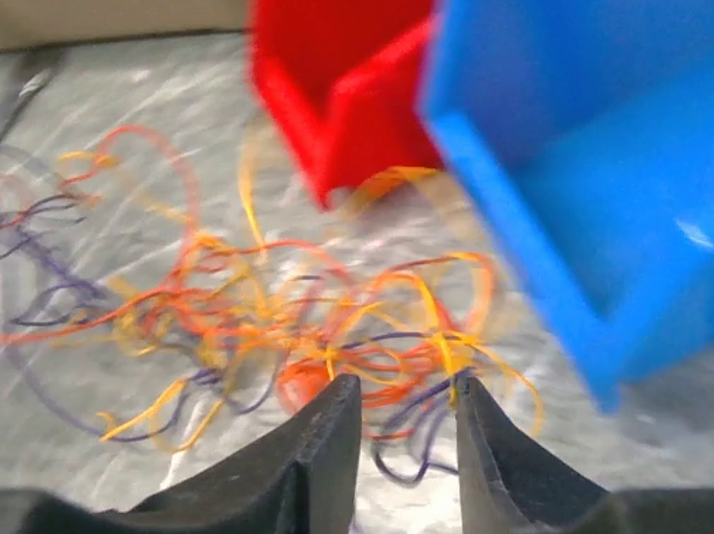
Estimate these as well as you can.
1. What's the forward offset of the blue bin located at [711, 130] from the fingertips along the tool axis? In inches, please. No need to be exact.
6 in.
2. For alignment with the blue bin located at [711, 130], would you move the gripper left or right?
Right.
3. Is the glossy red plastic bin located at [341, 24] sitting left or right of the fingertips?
Left.
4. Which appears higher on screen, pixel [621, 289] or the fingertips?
Pixel [621, 289].
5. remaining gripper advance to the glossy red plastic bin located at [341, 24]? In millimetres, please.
272 mm.
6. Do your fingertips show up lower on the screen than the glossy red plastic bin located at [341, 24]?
Yes.
